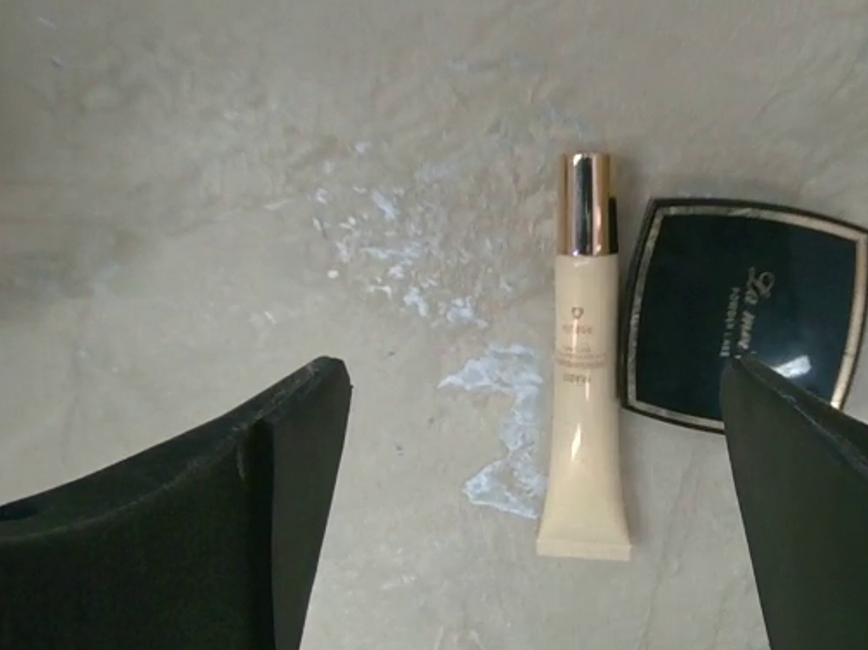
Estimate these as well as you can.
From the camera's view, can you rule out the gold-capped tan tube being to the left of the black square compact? no
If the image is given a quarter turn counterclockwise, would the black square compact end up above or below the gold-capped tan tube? above
